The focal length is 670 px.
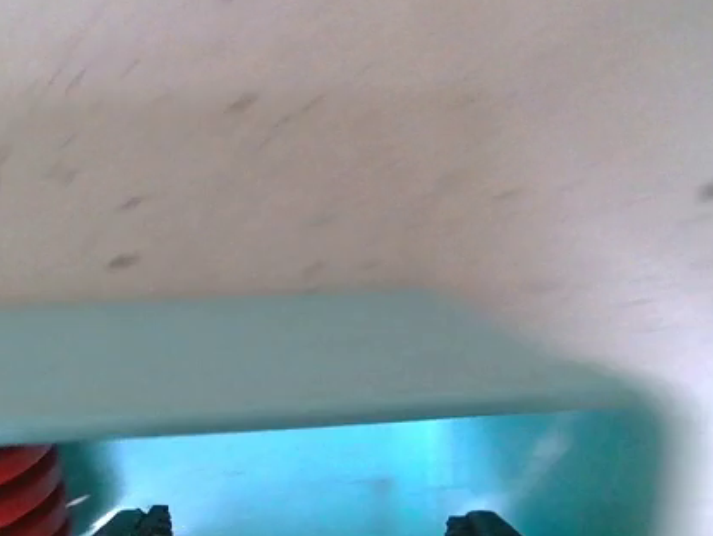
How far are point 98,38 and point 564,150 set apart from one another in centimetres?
8.9

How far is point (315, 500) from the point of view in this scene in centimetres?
14.1

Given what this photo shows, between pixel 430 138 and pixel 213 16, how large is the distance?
0.149 feet

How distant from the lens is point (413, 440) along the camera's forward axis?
0.14 metres

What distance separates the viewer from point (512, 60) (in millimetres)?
128

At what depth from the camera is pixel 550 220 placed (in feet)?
0.44

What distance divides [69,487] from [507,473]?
94 mm

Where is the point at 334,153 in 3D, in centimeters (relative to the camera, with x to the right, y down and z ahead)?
(-0.4, -2.1, 12.9)

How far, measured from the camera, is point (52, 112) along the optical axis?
0.404ft

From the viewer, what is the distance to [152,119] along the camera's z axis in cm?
12.5

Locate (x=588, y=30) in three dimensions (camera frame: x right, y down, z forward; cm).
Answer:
(4.2, -4.3, 12.8)

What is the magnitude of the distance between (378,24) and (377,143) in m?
0.02

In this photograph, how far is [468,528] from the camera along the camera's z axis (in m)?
0.09

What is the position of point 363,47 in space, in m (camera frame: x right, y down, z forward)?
(0.001, -0.040, 0.126)

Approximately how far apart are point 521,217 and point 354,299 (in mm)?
36

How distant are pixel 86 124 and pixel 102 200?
0.01 metres

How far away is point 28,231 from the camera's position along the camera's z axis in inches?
5.00

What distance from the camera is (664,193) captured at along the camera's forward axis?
0.445 ft
